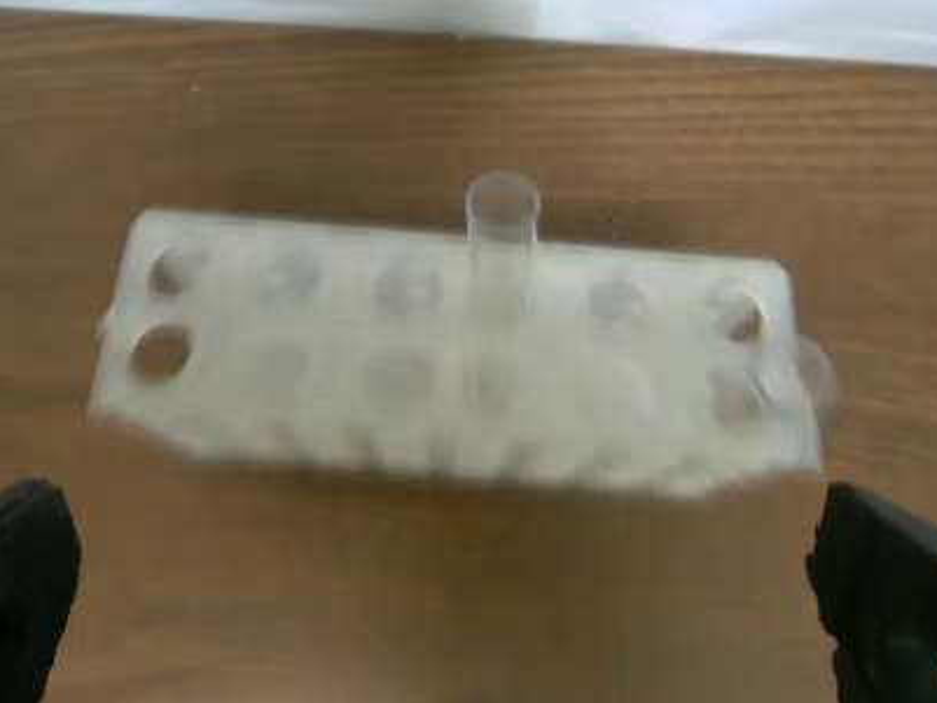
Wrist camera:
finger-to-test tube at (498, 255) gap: 12 cm
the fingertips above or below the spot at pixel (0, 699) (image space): above
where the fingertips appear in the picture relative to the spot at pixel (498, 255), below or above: below
